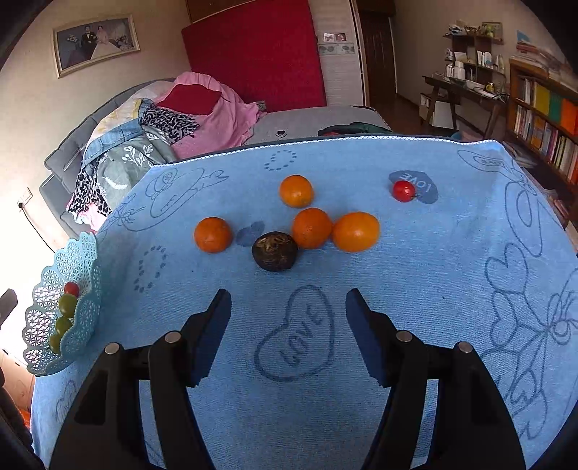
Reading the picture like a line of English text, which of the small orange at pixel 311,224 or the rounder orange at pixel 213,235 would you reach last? the small orange
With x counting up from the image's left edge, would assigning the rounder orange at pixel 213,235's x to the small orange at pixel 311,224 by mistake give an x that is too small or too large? too small
